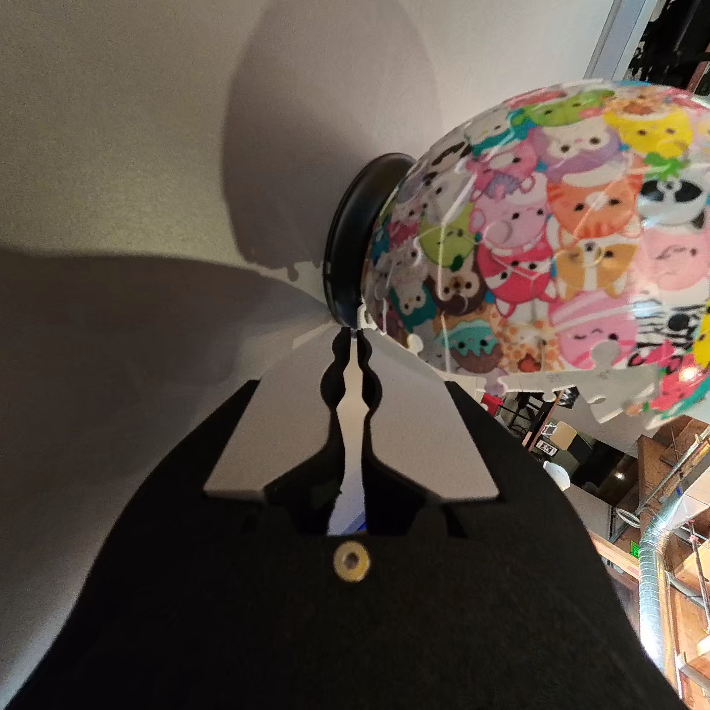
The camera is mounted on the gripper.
In camera coordinates, the spot at (7, 671) has a depth of 10.1 cm.
From the lens, the spot at (193, 188) is about 8.4 cm away.
The spot at (562, 245) appears at a camera distance of 6.5 cm.
Measured from the camera, the spot at (142, 416) is 10.0 cm away.
The spot at (218, 280) sits 10.0 cm from the camera.
Along the camera's viewing axis, the spot at (592, 48) is 25.8 cm out.
In this image, the depth of the spot at (699, 178) is roughly 6.0 cm.
